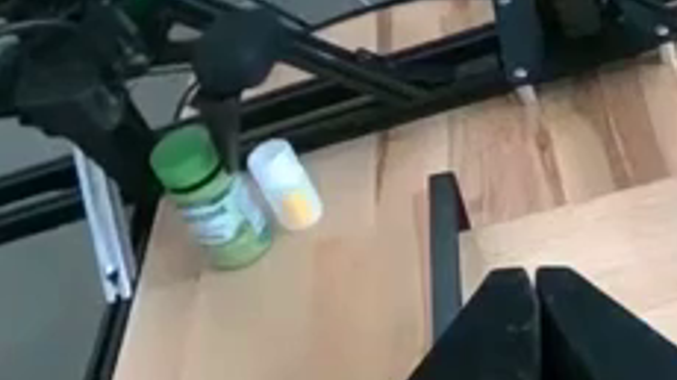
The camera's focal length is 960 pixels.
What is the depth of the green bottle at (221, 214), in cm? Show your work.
True size ~ 10.2 cm
Opposite edges: (167, 137), (254, 260)
Size in the image = sqrt((254 - 167)**2 + (260 - 137)**2) = 151 px
Distance = focal length * true size / size in the image = 960 * 10.2 / 151 = 64.8 cm
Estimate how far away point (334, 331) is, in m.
0.585
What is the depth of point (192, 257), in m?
0.682
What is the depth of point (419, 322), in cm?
56.7
